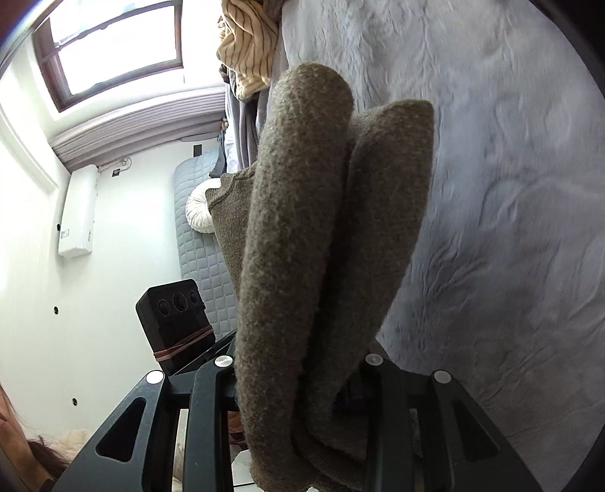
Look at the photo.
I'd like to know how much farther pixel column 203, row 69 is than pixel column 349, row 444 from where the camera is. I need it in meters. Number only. 1.249
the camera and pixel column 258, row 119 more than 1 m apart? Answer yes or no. No
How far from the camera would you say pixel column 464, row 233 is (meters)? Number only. 0.117
